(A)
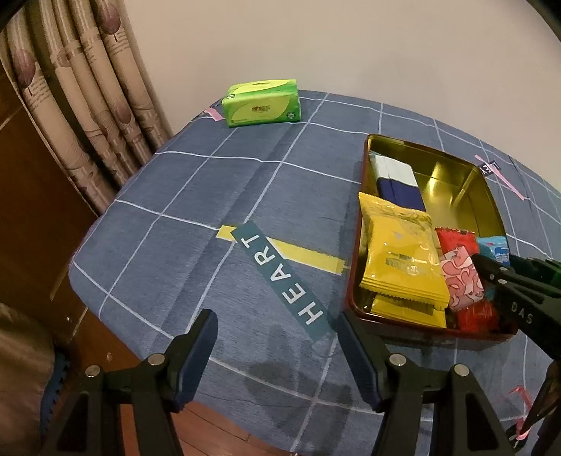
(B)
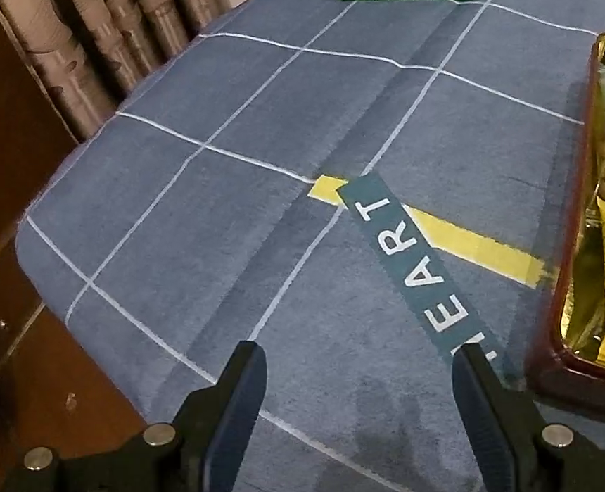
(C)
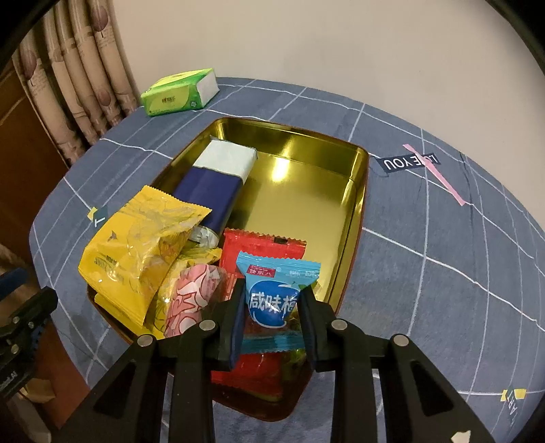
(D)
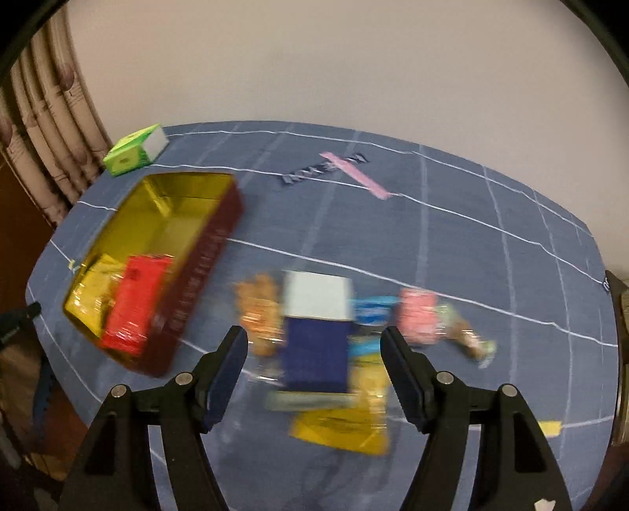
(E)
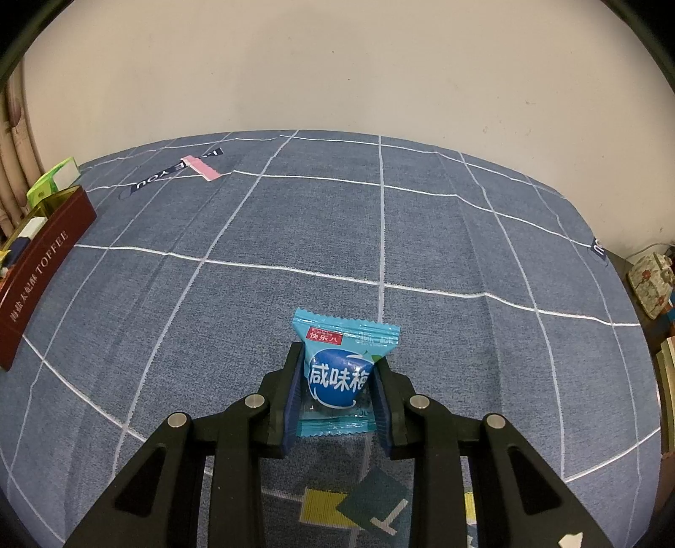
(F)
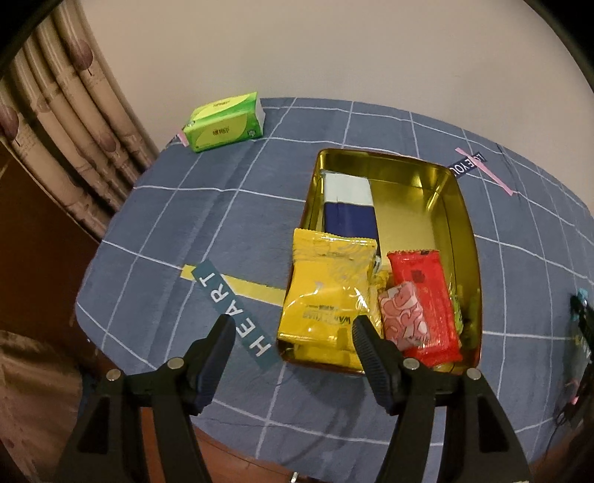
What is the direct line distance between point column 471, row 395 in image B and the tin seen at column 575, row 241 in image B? ~98 millimetres.
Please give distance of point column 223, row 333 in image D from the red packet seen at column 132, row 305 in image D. ~100 millimetres.
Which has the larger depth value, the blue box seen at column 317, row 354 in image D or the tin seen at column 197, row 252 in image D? The tin.
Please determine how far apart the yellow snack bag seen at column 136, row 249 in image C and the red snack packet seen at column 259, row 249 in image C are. ~85 millimetres.
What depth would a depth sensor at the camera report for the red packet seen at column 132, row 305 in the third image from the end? ~189 millimetres.
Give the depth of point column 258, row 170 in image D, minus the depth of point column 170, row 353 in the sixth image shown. 129 millimetres.
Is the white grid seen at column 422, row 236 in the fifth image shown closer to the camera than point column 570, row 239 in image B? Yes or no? No.
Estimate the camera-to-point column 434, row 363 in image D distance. ~188 millimetres.
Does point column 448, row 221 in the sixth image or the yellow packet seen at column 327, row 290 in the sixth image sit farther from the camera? Point column 448, row 221 in the sixth image.
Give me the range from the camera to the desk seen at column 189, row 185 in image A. ~313 millimetres.
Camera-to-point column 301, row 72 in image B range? ~327 millimetres.
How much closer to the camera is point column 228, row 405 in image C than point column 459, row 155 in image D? 268 millimetres.
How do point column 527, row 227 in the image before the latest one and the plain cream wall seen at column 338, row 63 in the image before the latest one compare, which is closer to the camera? Point column 527, row 227 in the image before the latest one.
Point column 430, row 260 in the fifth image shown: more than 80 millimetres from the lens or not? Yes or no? Yes.
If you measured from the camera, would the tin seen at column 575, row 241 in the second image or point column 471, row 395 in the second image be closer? Point column 471, row 395 in the second image.
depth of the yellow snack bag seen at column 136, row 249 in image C ~115 millimetres.
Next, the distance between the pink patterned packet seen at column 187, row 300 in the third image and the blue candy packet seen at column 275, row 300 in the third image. ~47 millimetres.
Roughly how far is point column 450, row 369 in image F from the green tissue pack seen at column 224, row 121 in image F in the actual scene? ~449 millimetres.
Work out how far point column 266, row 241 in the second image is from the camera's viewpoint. ~244 millimetres.
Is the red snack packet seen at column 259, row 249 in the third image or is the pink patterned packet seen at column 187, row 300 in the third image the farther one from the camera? The red snack packet.
